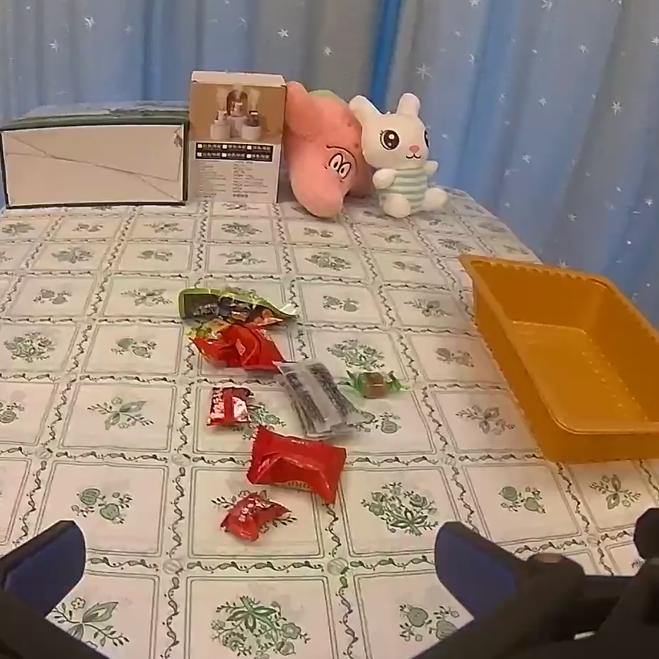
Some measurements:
Because of the grey box seen at (92, 162), which side of the frame is the safe lane, right or left? Answer: right
Which way should the grey box seen at (92, 162) slide to get closer to the centre of the photo, right or left? Answer: right
With +z pointing forward from the camera, does the green packet seen at (233, 302) have the lesser z coordinate compared with the small red candy seen at (253, 515)? Answer: no
A rangefinder aimed at the white bunny plush seen at (400, 152) accidentally measured the grey sachet seen at (316, 399) instead. Is the resulting reading for the white bunny plush seen at (400, 152) too low or too high? Answer: too low
